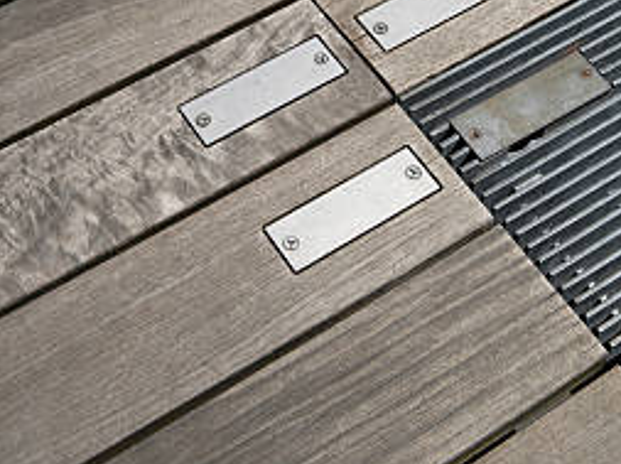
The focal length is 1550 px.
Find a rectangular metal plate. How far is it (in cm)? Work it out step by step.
Pixel: (352, 209)
Opposite edges: (278, 249), (425, 168)
Apparent span = √((425 - 278)² + (249 - 168)²) = 168 px
Actual span ≈ 11.0 cm
Depth = focal length · actual span / apparent span = 1550 · 11.0 / 168 = 101.5 cm
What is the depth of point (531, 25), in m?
1.101
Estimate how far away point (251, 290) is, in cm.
98.0
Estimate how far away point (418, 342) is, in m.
0.958
